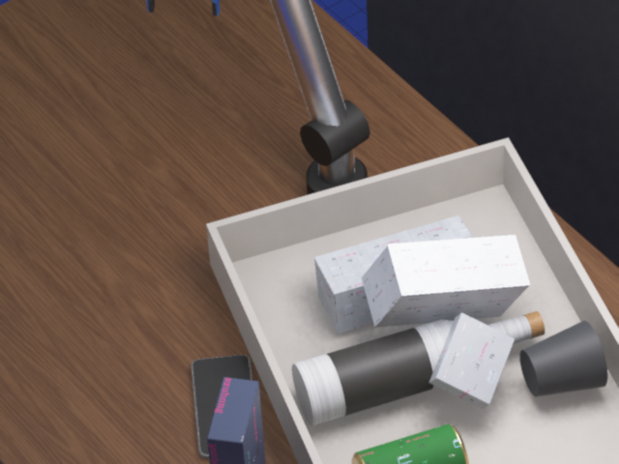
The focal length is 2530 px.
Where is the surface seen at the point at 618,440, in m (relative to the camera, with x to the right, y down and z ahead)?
(0.360, 0.243, 2.948)

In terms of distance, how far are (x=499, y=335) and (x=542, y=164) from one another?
0.888m

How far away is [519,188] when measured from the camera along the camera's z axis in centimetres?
316.1

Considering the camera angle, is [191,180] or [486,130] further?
[486,130]

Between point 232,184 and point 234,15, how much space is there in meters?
0.316

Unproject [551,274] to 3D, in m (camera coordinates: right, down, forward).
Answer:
(0.299, 0.052, 3.124)

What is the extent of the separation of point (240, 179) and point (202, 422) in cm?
40.3

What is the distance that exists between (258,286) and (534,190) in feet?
1.181

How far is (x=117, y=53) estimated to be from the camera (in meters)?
3.422

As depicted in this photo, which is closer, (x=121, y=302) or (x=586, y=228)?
(x=121, y=302)

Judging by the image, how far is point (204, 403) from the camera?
9.846ft

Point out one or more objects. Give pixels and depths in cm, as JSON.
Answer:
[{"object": "bottle", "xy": [384, 368], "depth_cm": 294.4}, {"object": "cup", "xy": [565, 362], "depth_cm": 294.1}]

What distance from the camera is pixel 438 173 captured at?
124.83 inches

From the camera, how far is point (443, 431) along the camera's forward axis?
9.464 ft

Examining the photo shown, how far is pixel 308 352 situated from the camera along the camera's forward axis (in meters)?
3.055

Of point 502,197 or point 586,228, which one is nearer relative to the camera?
point 502,197

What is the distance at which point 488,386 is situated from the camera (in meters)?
2.932

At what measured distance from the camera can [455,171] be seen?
317.9 centimetres
